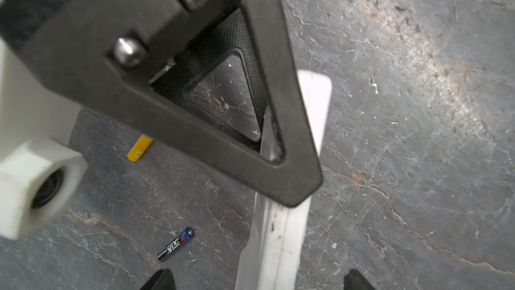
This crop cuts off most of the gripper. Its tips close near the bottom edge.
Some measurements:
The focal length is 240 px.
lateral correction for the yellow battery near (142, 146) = left
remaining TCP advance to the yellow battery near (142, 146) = 13.8 cm
